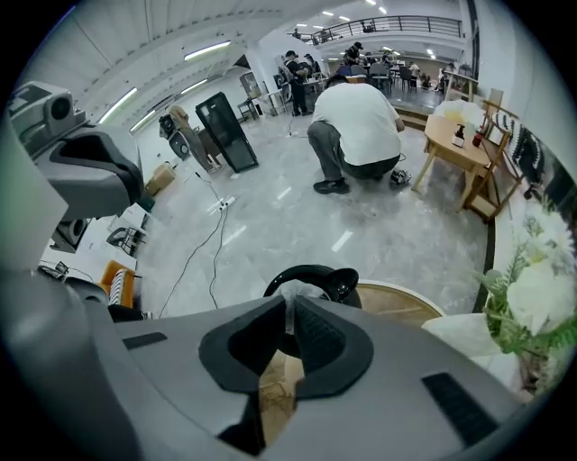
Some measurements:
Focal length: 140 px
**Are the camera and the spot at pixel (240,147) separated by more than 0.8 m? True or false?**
true

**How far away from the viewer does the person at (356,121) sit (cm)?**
Maybe 60.2 cm.

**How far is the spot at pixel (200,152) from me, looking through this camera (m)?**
Maybe 1.945 m.

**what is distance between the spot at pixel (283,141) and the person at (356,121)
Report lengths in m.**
~1.793 m

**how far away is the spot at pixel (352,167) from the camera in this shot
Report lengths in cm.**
It's about 75.9 cm away.

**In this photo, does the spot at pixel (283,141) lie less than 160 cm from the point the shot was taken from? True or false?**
false

